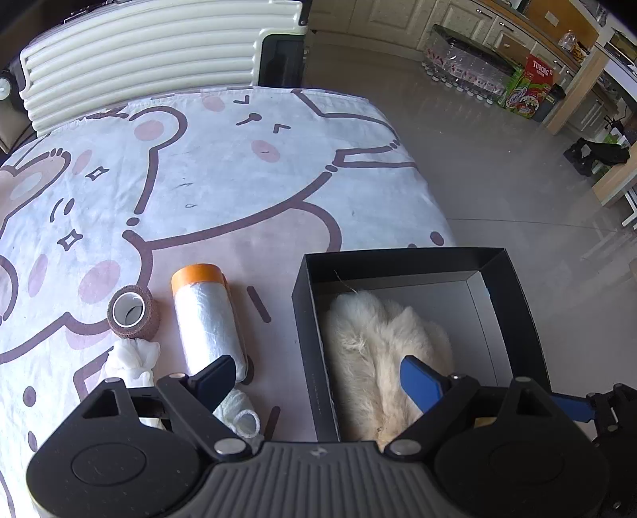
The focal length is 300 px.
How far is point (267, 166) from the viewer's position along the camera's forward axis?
318 millimetres

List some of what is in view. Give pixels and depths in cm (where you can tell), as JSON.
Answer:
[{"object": "box", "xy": [398, 257], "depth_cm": 22.5}, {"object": "mitten", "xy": [370, 343], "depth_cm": 18.4}, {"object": "brown tape roll", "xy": [131, 313], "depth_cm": 20.4}, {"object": "cream suitcase", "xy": [139, 52]}]

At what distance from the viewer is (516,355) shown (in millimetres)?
235

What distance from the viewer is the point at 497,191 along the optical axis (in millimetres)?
693

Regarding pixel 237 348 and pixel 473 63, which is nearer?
pixel 237 348

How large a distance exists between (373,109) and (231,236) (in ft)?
1.102

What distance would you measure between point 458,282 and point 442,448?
274 millimetres

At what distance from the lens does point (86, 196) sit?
262 mm

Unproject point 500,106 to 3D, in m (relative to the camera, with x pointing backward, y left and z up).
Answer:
(-1.050, -0.906, 0.913)

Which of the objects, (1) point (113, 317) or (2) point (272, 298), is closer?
(1) point (113, 317)

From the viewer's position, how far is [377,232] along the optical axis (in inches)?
12.04

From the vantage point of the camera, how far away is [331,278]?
229mm

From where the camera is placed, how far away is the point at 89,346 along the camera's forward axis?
0.662 ft

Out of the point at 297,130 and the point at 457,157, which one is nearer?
the point at 297,130

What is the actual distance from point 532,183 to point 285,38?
0.926 meters

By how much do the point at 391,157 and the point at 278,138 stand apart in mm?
155

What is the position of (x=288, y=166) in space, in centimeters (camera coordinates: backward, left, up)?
(-32.4, 3.4, 14.4)

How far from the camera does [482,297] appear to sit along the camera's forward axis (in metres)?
0.281
